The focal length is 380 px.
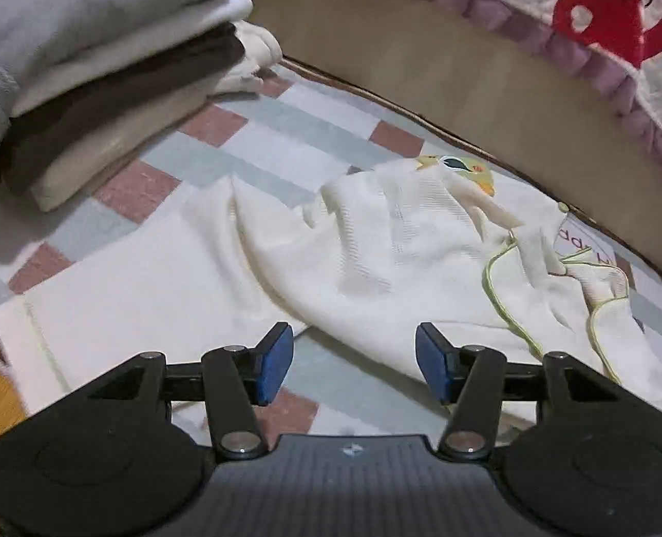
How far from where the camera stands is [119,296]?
10.76 inches

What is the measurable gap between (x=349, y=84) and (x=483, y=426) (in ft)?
1.915

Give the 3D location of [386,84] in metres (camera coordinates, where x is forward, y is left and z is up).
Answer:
(0.535, -0.082, 0.279)

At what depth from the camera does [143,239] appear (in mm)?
309

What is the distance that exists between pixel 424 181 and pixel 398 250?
0.070 meters

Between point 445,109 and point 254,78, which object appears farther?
point 445,109

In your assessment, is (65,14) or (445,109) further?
(445,109)

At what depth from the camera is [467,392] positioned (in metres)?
0.078

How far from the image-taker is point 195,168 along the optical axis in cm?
37.0

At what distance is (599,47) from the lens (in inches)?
13.32

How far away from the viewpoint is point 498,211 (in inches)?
13.29

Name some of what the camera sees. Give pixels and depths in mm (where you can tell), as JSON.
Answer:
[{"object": "quilt", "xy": [654, 27]}, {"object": "small garment", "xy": [397, 253], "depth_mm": 317}]

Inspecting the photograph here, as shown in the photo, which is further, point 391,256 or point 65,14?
point 391,256

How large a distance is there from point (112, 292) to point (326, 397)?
18.5 centimetres

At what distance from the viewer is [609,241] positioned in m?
0.527

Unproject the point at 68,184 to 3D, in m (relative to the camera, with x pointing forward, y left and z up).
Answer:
(0.280, 0.234, 0.070)

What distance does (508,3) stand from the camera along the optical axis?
0.371 m

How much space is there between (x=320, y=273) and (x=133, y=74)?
9.99 inches
